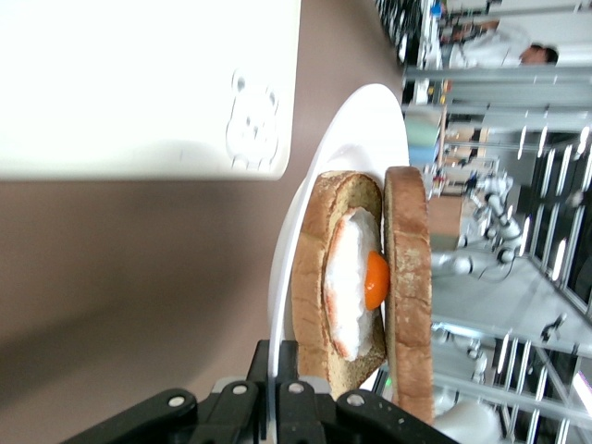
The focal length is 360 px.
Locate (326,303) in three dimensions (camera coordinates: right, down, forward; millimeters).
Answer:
(14, 40, 184)

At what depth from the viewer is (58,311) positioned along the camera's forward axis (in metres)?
0.220

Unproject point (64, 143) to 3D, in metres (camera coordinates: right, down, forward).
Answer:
(-0.137, -0.048, 0.207)

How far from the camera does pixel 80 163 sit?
0.714ft

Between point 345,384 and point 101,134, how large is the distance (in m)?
0.215

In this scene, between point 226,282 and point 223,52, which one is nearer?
point 223,52

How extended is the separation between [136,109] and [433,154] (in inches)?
40.15

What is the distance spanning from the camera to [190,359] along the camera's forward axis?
13.78 inches

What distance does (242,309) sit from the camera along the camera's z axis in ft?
1.429

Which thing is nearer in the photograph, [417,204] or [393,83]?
[417,204]

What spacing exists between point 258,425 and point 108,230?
179 millimetres

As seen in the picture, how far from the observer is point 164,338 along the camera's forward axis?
312mm

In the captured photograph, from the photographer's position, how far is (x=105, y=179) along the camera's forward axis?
238 millimetres

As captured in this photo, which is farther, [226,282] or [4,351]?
[226,282]

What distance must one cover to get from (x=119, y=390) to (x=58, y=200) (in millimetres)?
155

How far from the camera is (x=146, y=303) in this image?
0.288 metres

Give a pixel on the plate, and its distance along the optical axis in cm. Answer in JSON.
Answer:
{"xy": [344, 157], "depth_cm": 22.3}

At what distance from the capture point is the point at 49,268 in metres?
0.211

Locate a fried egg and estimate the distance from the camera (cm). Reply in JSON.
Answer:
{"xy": [375, 278], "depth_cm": 20.8}
